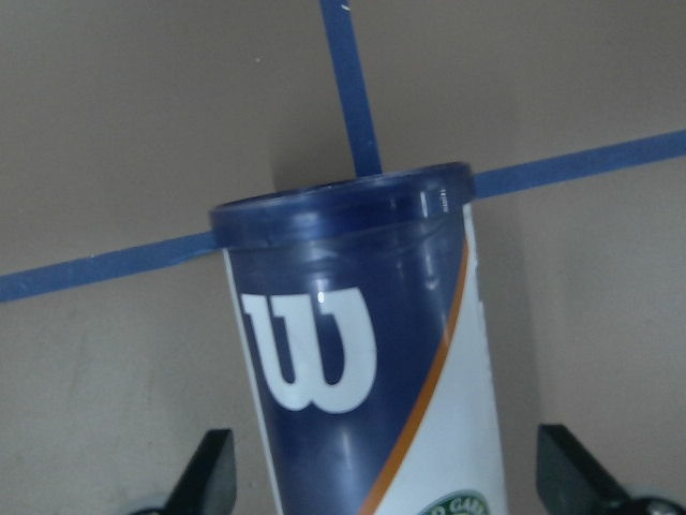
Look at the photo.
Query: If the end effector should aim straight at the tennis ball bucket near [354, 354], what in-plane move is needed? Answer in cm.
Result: Move 0.9 centimeters left and 3.5 centimeters up to align with the tennis ball bucket near [354, 354].
